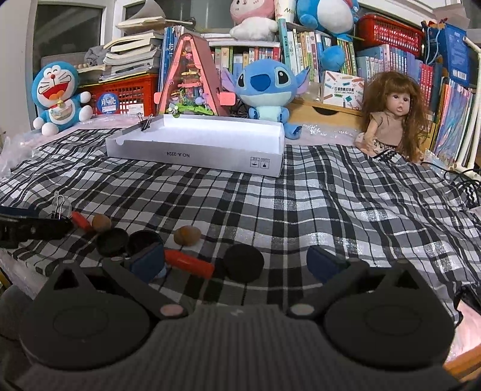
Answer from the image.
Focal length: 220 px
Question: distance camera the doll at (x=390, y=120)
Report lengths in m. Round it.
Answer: 0.44

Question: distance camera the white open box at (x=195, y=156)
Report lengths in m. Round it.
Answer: 0.32

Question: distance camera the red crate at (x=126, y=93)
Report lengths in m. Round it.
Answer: 0.61

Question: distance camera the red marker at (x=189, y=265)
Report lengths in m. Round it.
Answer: 0.17

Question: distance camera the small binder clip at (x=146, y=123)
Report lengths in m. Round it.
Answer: 0.46

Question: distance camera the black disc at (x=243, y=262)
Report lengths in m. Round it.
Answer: 0.17

